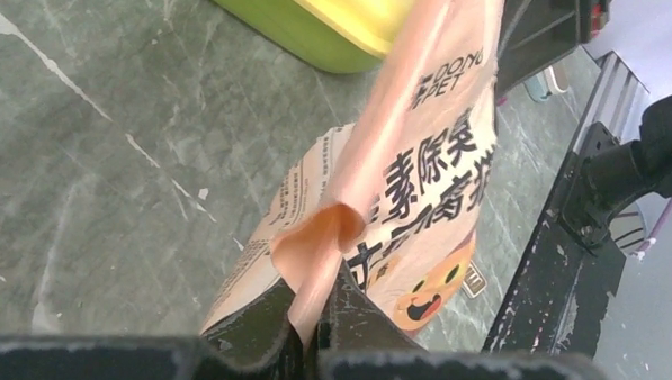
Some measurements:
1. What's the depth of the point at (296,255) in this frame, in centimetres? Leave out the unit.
11.2
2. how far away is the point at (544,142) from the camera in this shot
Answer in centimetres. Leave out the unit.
57.1
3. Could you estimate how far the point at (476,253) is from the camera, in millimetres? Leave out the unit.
450
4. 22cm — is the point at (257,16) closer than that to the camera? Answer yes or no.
No
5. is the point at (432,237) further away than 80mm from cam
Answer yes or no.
Yes
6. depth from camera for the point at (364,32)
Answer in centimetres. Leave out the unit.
35.5
